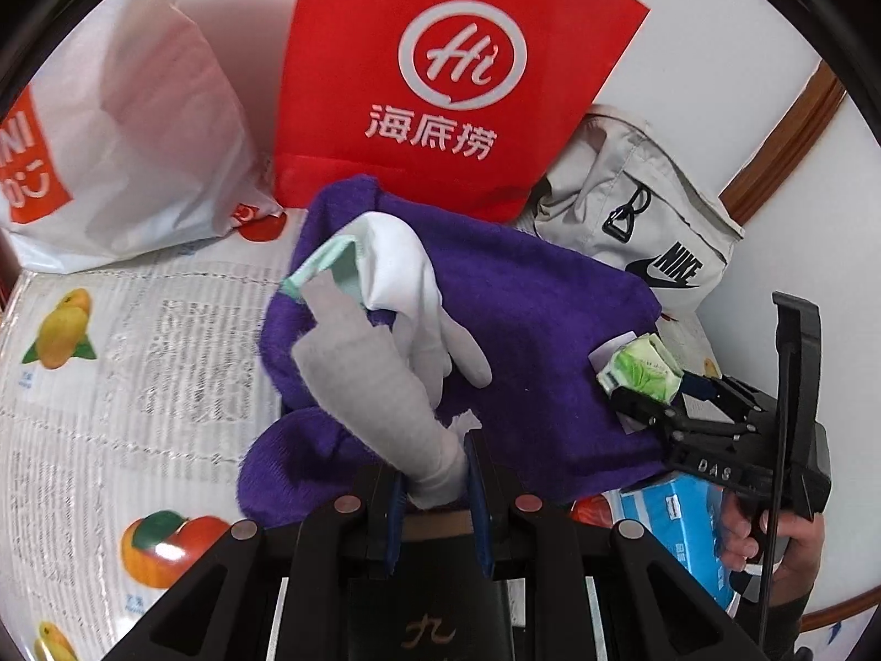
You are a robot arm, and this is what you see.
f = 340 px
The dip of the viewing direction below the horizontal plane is 51 degrees.
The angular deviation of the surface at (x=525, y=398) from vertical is 88 degrees.
